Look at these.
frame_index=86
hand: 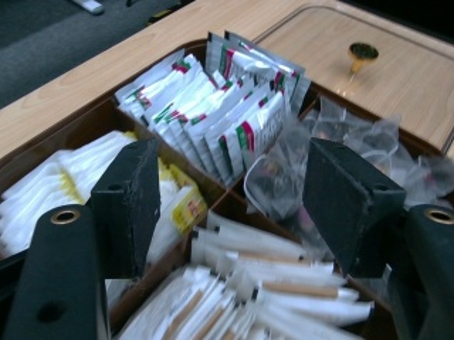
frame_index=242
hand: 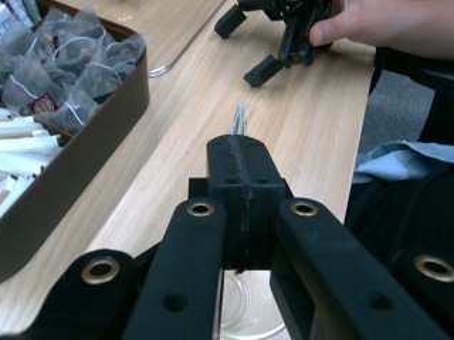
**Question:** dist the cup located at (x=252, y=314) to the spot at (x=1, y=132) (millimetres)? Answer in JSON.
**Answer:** {"result_mm": 234}

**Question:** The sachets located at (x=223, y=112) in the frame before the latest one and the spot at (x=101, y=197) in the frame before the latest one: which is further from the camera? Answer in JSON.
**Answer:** {"result": "sachets located at (x=223, y=112) in the frame before the latest one"}

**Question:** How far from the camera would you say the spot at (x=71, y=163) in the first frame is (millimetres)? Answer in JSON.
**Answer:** {"result_mm": 228}

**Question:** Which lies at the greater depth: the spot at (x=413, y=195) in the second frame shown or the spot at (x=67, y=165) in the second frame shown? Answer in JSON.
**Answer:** {"result": "spot at (x=413, y=195) in the second frame shown"}

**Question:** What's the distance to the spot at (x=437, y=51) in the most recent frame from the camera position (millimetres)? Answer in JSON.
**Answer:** {"result_mm": 363}

